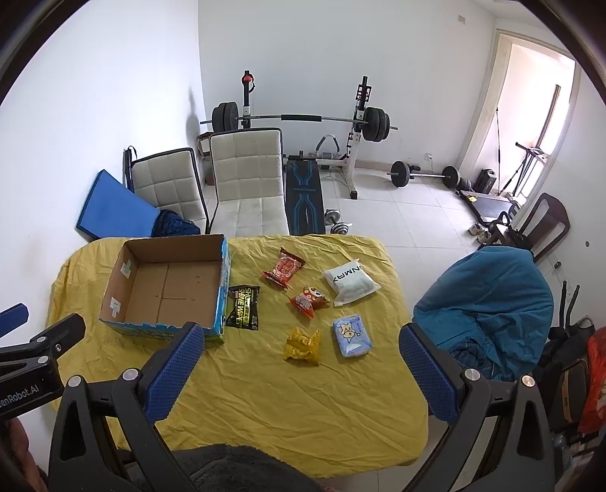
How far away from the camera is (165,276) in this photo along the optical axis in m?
0.597

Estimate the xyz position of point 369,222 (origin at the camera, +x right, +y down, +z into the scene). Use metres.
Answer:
(0.576, -0.288, 1.863)

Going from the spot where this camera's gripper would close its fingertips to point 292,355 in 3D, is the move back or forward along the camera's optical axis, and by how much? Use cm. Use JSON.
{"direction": "forward", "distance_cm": 35.5}

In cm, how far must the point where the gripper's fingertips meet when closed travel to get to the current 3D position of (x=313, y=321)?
44.3

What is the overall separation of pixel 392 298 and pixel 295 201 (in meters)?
1.291

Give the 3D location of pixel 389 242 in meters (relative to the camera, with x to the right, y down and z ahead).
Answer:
(0.697, -0.112, 1.732)

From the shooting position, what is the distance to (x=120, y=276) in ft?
1.678

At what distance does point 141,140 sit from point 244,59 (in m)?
1.234

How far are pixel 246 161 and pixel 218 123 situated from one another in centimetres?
73.8

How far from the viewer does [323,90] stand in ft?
5.597

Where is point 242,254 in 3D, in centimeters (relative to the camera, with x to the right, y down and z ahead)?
(-16.4, -0.7, 65.6)

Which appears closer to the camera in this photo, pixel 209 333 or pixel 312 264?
pixel 209 333

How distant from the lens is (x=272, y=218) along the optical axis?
121.1 centimetres

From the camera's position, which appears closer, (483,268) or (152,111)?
(483,268)

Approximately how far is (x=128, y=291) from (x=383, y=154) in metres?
2.545

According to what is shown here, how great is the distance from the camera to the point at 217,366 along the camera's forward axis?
0.467 m

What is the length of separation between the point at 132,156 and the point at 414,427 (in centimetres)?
153.9

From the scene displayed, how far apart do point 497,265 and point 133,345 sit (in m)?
1.219

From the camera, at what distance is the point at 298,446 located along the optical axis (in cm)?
37.1

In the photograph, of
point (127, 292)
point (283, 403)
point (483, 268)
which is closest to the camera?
point (283, 403)

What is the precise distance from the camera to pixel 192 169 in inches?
39.40

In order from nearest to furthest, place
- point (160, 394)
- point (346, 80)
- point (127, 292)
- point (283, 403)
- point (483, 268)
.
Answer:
point (160, 394) < point (283, 403) < point (127, 292) < point (483, 268) < point (346, 80)

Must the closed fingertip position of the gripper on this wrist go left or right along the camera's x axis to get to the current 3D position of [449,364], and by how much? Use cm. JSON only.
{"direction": "right", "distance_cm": 6.1}

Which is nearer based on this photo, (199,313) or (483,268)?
(199,313)

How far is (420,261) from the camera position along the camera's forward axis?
1.635m

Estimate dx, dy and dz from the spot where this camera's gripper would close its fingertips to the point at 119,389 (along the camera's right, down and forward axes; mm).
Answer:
(-68, 13, -73)

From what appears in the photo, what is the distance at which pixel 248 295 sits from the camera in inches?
22.78
